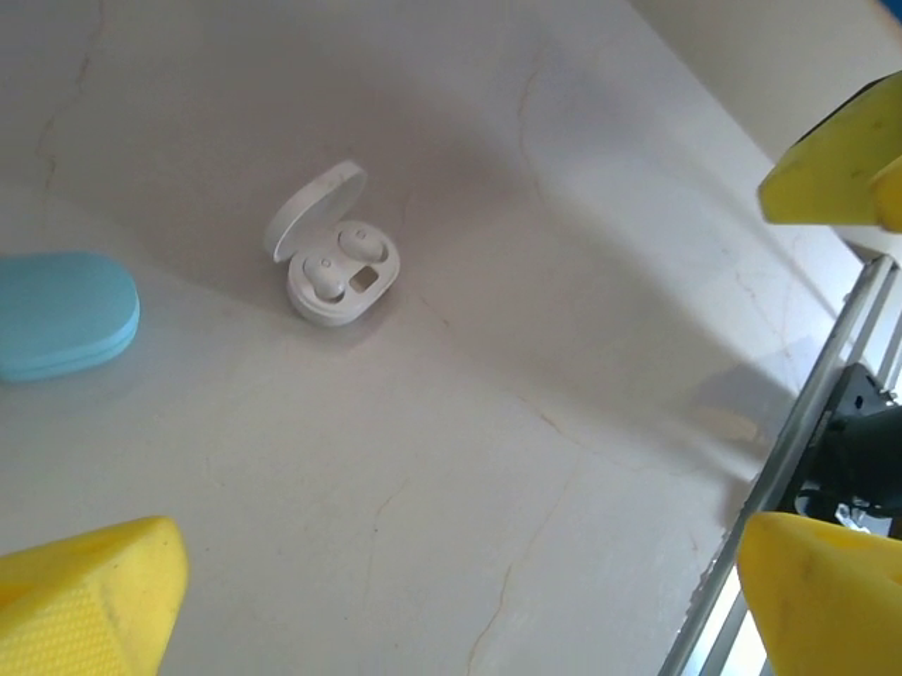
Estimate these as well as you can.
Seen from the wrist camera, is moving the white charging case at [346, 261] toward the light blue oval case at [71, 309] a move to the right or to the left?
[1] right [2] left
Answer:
2
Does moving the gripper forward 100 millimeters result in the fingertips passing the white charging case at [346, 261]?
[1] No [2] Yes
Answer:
1
